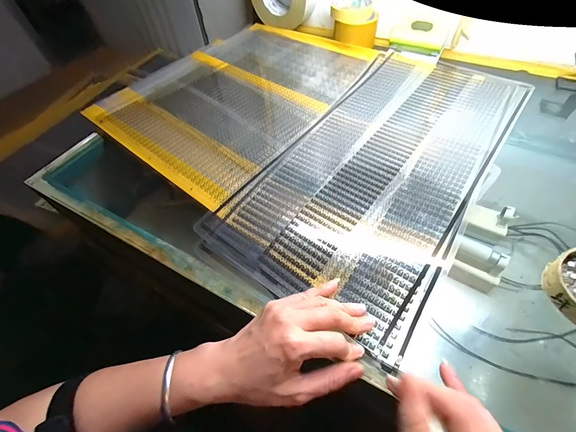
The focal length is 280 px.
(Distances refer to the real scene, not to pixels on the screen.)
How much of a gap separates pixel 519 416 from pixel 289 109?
560mm

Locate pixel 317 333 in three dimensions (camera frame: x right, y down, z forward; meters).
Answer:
(0.025, 0.097, 0.234)

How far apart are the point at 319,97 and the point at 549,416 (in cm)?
56.4

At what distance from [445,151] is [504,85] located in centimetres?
21.0

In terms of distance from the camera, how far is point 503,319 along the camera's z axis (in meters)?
0.44

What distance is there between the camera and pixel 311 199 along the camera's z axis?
361mm

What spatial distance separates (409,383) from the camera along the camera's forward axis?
206 millimetres

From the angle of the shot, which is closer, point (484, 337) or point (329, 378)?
point (329, 378)

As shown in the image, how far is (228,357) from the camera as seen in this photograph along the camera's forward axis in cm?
24.7

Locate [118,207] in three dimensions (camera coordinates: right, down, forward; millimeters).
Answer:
(-317, -15, 533)

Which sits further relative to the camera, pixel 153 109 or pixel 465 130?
pixel 153 109

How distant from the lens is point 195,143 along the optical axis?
0.44m

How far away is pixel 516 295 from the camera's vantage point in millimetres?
452

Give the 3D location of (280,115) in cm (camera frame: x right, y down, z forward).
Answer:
(-1.3, -16.9, 47.8)

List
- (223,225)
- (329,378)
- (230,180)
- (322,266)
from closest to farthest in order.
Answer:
1. (329,378)
2. (322,266)
3. (223,225)
4. (230,180)

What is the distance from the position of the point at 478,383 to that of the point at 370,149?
37.4cm

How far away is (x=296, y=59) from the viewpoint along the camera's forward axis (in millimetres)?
586

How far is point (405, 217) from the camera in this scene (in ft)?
1.10

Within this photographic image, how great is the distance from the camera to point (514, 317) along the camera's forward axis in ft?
1.43

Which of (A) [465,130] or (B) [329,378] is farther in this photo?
(A) [465,130]

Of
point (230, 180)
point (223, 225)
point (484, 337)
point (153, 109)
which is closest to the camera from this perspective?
point (223, 225)

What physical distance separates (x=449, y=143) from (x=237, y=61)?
0.44 m

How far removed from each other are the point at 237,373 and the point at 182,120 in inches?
15.92
